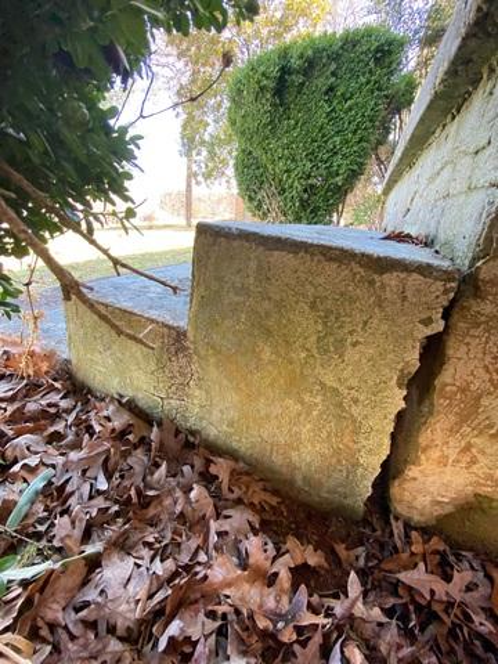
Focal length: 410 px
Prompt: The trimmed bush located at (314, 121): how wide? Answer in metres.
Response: 1.15

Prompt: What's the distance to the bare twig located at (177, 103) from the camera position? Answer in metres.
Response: 0.95

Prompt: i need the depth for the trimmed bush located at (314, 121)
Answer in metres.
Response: 3.04

